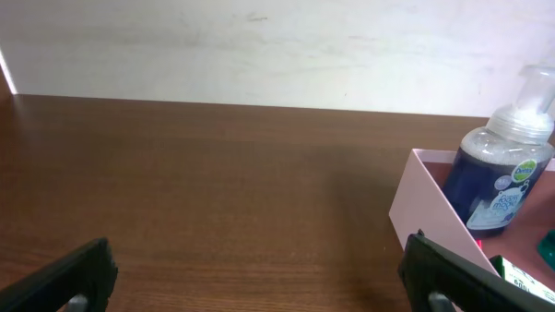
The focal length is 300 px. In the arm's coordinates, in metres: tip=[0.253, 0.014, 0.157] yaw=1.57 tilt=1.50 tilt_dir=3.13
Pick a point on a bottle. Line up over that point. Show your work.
Bottle: at (504, 154)
Where the gripper would land: below the image
Gap right in the image ≈ 0.211 m
Gap up in the image ≈ 0.150 m
Image right, in the arm's axes = (cos(yaw), sin(yaw)) = (cos(1.57), sin(1.57)) = (0.001, 1.000)
Image up, in the arm's axes = (-sin(yaw), cos(yaw)) = (-1.000, 0.001)
Move = gap right × image right + gap up × image up = 0.211 × (0.001, 1.000) + 0.150 × (-1.000, 0.001) = (-0.150, 0.211) m
Goal = tip + move = (0.253, 0.014) + (-0.150, 0.211) = (0.103, 0.225) m
Length of the move = √((-0.150)² + 0.211²) = 0.259 m
Lined up before moving (within 0.02 m)? 0.259 ≥ 0.02, so no
